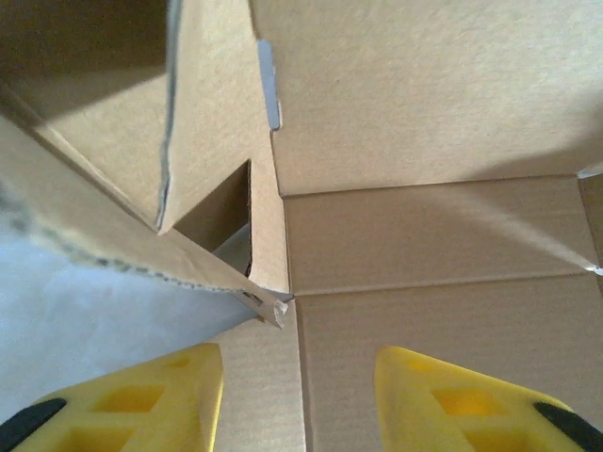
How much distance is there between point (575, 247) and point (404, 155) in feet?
0.353

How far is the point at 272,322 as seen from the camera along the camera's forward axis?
166 millimetres

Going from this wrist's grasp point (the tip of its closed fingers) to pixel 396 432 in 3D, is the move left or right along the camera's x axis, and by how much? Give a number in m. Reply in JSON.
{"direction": "right", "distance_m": 0.020}

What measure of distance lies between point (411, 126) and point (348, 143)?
2.3 cm

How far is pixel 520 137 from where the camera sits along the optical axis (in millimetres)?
146

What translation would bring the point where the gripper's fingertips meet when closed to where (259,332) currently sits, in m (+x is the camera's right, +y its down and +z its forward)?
(-0.017, 0.012, 0.073)

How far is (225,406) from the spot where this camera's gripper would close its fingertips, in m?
0.082

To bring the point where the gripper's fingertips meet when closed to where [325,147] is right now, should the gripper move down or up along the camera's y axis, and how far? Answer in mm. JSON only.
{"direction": "up", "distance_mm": 65}

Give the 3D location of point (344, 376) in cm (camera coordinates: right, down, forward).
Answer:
(2.2, 6.5, 16.3)

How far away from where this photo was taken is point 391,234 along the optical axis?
183mm

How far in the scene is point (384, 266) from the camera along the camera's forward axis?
0.584 feet

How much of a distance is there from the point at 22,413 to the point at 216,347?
0.039 metres

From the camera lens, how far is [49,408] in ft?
0.202

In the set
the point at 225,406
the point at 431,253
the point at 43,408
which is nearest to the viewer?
the point at 43,408

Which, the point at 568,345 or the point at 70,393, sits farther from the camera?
the point at 568,345

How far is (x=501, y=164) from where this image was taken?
6.75 inches

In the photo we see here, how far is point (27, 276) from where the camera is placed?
0.169 metres

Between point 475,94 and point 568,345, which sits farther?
point 568,345

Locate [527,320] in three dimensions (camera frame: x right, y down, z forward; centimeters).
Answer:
(11.0, 4.3, 17.3)

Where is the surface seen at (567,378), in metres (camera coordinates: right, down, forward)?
(0.124, 0.068, 0.167)

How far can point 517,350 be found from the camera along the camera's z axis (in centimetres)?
16.9

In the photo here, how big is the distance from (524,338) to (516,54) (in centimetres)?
13.1

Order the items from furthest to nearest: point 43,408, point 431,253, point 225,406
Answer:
point 431,253 > point 225,406 > point 43,408

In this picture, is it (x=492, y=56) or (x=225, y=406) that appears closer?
(x=492, y=56)

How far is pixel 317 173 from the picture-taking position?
163 mm

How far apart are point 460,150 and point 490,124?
0.020m

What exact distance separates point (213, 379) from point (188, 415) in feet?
0.058
